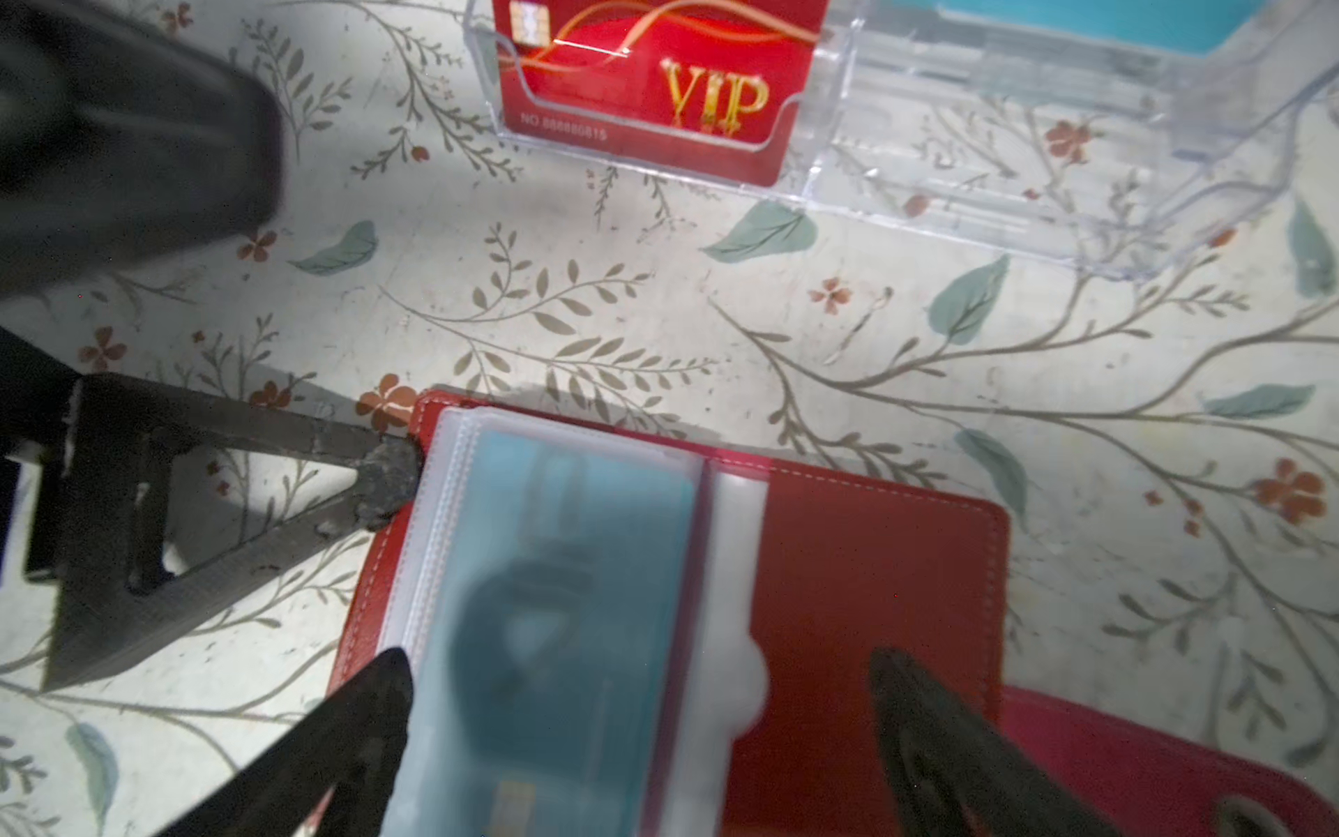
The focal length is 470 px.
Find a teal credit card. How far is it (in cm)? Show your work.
Pixel: (546, 652)
Endpoints: (429, 629), (665, 680)
Size in the image = √((665 − 429)² + (680 − 629)²) = 241 px
Real size ≈ 5.6 cm
Distance = focal length × real size / size in the image = 470 × 5.6 / 241 = 10.9 cm
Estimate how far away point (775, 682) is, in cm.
11.3
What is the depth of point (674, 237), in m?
0.14
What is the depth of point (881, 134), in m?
0.14
